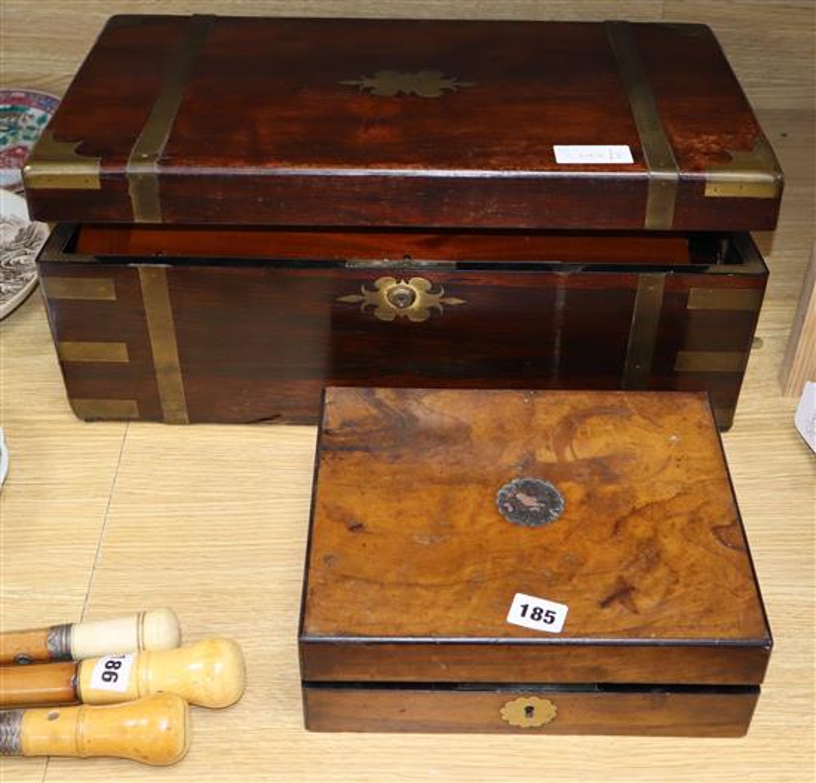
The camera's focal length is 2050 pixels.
**Question:** How long is the large wooden box at [399, 212] in actual size? A rough figure will do. Don't use digits.
**Answer:** Fifty centimetres.

**Question:** In the real world, how long is the brass escutcheon keyhole plate at [402, 298]? A rough figure will do. Don't use digits.
**Answer:** Eight centimetres.

**Question:** How much distance separates the camera from the large wooden box at [399, 212]? A rough figure will do. Don't use digits.
**Answer:** One hundred thirty-four centimetres.

